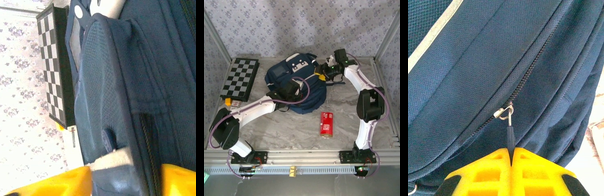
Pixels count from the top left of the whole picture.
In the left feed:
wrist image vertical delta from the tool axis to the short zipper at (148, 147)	Up 1.7 cm
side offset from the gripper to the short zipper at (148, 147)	Right 1.1 cm
